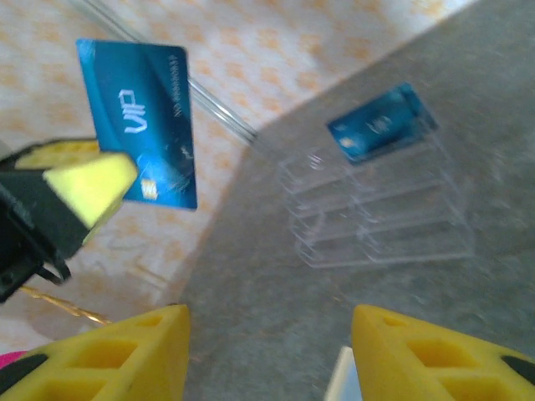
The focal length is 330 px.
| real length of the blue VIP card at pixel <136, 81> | 82 millimetres |
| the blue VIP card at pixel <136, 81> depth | 151 millimetres |
